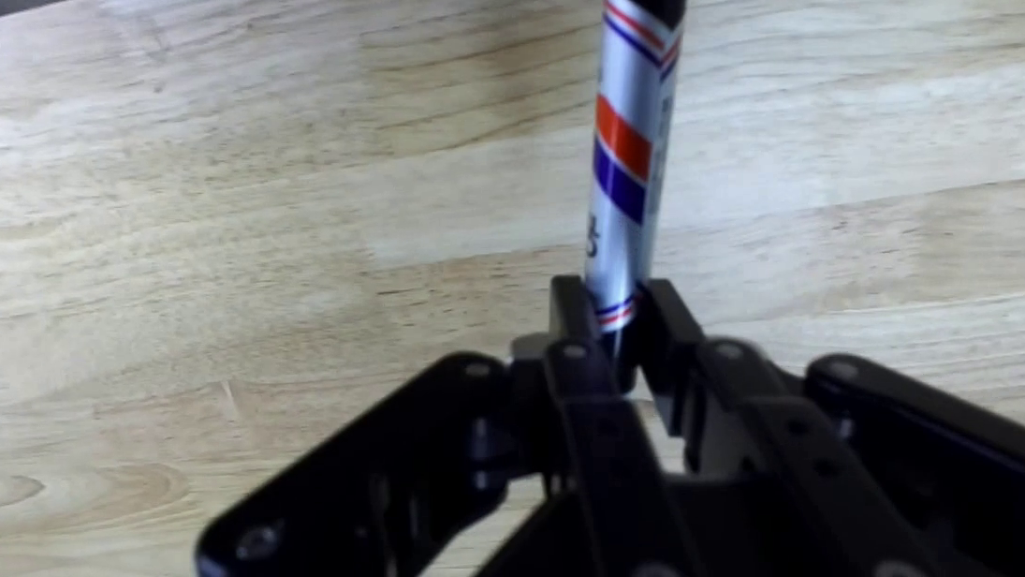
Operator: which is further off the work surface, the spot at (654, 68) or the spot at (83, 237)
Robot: It's the spot at (654, 68).
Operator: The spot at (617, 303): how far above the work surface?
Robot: Its height is 12.9 cm.
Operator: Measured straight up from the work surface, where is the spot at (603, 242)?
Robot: Its height is 12.7 cm.
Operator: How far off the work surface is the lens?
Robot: The camera is at 26.3 cm.
